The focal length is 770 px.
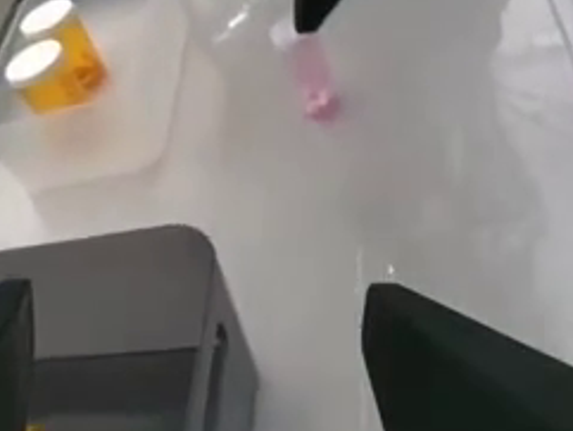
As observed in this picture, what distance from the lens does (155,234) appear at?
33.6 cm

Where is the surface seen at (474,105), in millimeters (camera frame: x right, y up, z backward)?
(101, 62, -456)

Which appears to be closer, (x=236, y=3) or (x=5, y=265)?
(x=5, y=265)

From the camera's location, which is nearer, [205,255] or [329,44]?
[205,255]

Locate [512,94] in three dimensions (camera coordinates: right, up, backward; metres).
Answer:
(0.120, 0.067, -0.453)

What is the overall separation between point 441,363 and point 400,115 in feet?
1.26

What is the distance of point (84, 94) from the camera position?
54.3 cm

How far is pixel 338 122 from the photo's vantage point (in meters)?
0.48

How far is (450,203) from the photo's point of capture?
41.4 centimetres

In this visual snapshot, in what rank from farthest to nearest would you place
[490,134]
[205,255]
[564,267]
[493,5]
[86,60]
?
[86,60] > [493,5] > [490,134] > [564,267] > [205,255]

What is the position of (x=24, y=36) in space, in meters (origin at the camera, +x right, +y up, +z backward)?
(-0.196, 0.134, -0.548)

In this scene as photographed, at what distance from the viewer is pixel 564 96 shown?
1.441 feet

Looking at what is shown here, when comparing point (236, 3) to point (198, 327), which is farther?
point (236, 3)

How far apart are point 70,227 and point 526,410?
0.44 meters

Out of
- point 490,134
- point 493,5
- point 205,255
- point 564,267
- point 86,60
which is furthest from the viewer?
point 86,60

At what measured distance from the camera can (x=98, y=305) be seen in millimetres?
375

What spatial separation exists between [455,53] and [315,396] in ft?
0.78

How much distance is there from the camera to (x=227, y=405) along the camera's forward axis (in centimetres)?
31.4

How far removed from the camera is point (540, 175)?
0.41 meters

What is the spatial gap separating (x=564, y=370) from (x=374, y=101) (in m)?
0.41

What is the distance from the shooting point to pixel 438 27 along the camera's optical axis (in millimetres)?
511

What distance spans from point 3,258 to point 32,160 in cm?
15.4

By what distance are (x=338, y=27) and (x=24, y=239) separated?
0.26 m
